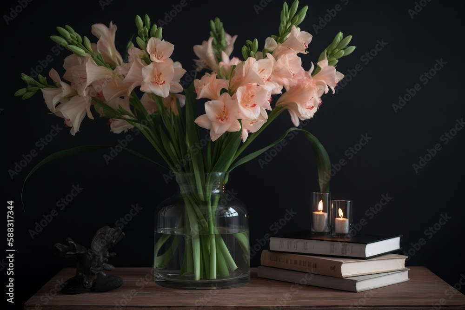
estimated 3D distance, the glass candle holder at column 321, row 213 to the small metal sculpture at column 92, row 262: 0.4 m
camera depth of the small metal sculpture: 1.2 m
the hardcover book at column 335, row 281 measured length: 0.3 m
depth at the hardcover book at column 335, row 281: 1.3 m
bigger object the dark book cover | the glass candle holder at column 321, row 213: The dark book cover
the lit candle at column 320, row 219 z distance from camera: 1.4 m
